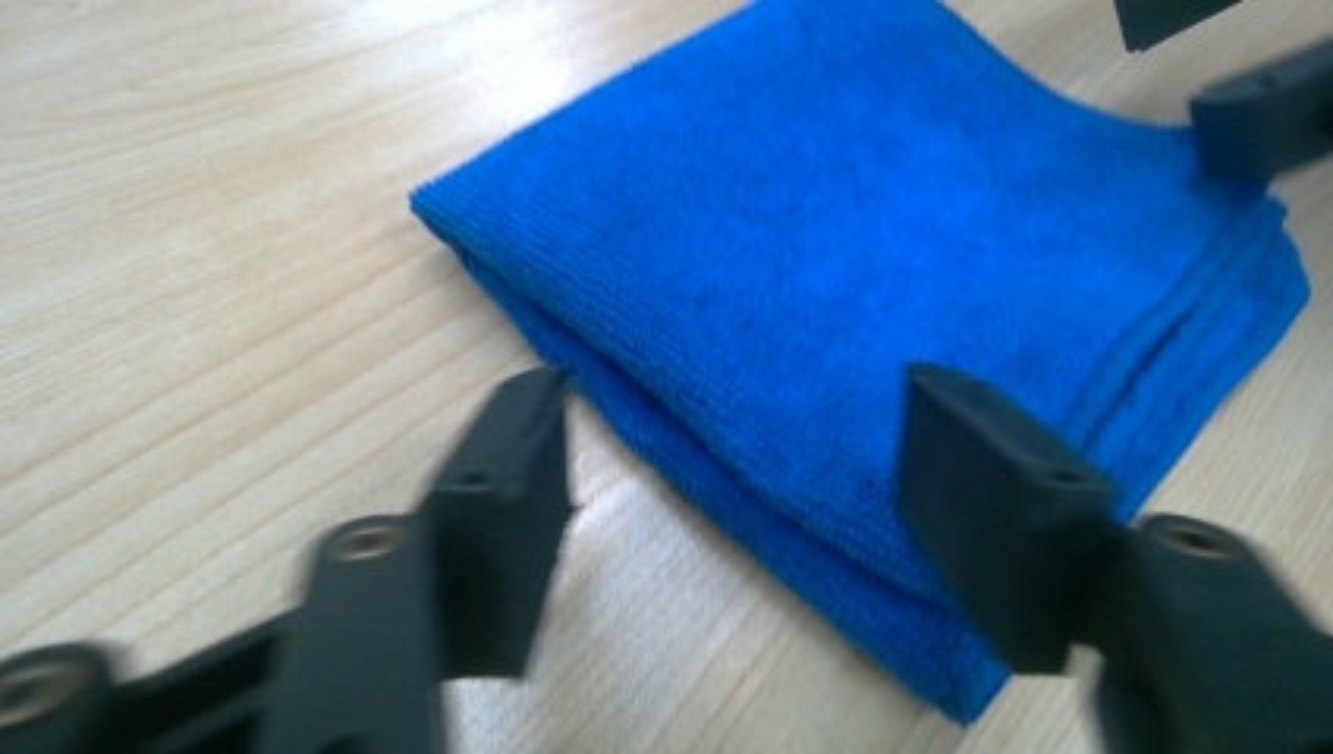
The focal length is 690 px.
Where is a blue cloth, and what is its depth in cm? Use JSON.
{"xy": [815, 208], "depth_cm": 15.9}
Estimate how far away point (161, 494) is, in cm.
12.9
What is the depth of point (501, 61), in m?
0.20
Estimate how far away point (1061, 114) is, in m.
0.19
